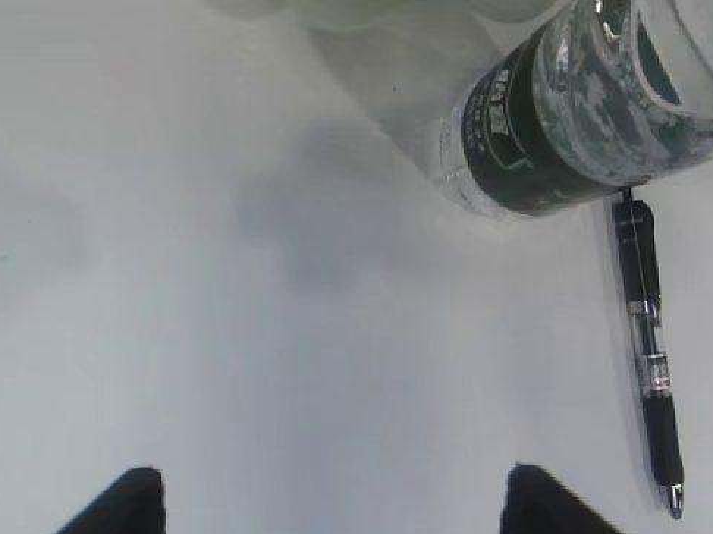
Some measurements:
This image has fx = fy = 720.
Which way along the left-right axis of the frame is the hand from the pen at pixel (633, 213)?
1. right 2. left
=> 2
For horizontal centring in the photo, must the bottle at pixel (630, 91) travel left or right?
1. left 2. right
=> 1
Up or down in the image: which way must the bottle at pixel (630, 91) move to reach the pen at pixel (633, 213)?
1. up 2. down
=> 2
Which way does the bottle at pixel (630, 91) need to move relative to the camera to reach the pen at pixel (633, 213), farther or closer?
1. farther 2. closer
=> 1
